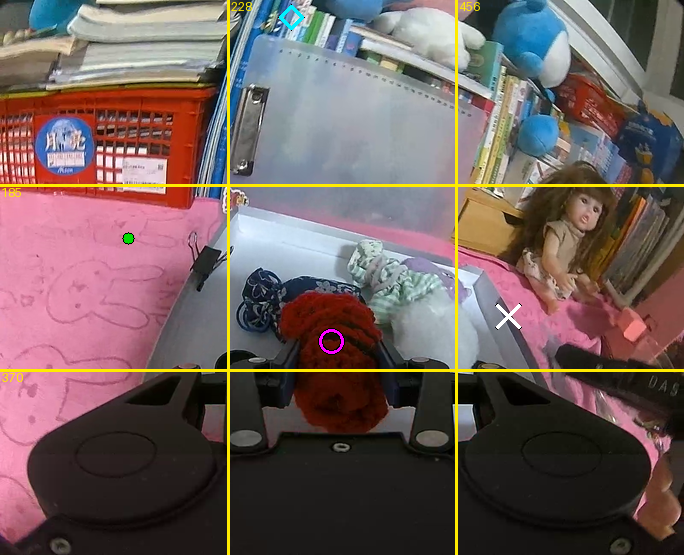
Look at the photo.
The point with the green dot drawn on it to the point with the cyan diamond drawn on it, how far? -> ~29.6 cm.
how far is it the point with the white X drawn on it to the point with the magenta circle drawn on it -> ~25.4 cm.
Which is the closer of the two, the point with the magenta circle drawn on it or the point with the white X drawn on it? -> The point with the magenta circle drawn on it.
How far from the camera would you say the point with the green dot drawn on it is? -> ~27.3 cm.
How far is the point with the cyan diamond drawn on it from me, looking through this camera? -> ~27.0 cm.
